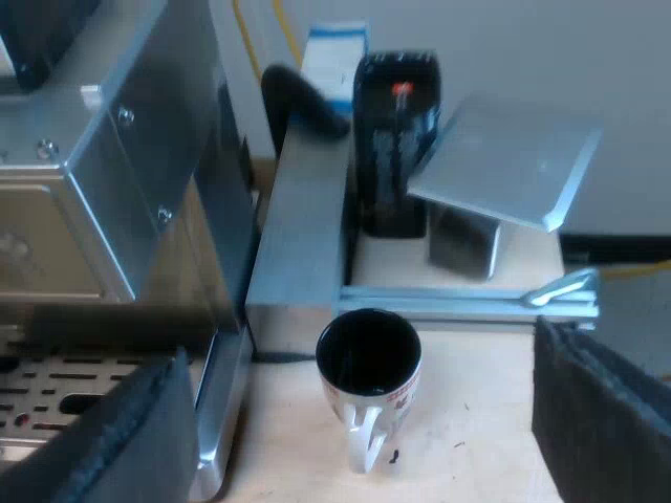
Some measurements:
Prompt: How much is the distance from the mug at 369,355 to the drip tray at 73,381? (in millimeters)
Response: 253 millimeters

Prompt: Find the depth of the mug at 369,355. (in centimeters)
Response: 54.2 centimeters

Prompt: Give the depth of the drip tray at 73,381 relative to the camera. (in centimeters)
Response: 55.0 centimeters

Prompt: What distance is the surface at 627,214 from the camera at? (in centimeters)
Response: 158.7 centimeters

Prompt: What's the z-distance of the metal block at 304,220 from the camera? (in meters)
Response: 0.631 meters

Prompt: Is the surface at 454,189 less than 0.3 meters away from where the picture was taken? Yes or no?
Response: no

